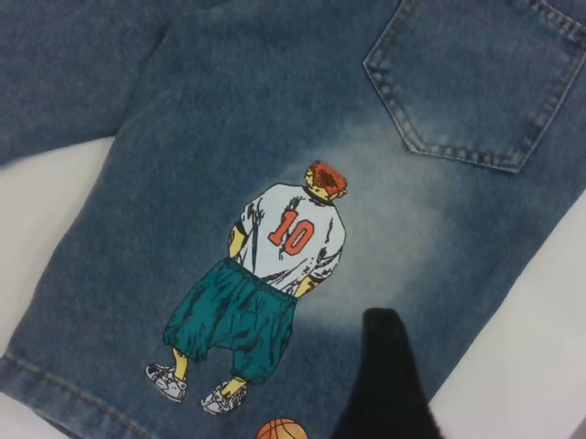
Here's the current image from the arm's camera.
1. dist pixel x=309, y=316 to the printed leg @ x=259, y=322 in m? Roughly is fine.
0.03 meters.
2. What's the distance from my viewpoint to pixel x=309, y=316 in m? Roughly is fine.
0.32 meters.
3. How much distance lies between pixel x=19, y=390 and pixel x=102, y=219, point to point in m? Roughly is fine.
0.10 meters.
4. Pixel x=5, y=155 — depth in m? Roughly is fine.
0.32 meters.
